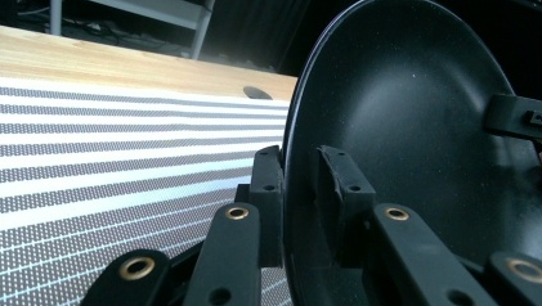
Prompt: At what distance from the camera does the spot at pixel (313, 36) appear, in cm? No need to be exact.
Response: 139 cm.

Prompt: Check whether the distance from the camera to the spot at pixel (184, 279) exceeds 5 cm. Yes or no?
Response: Yes.

Prompt: Which is closer to the camera if you compare the spot at pixel (21, 223) and the spot at pixel (309, 104)?
Response: The spot at pixel (309, 104).

Prompt: Where along the depth axis is the spot at pixel (228, 90), counting from the camera, in cm? No need to be exact.
Response: 39 cm.

Prompt: The spot at pixel (101, 46) and the spot at pixel (340, 118): which one is nearer to the camera?
Response: The spot at pixel (340, 118).

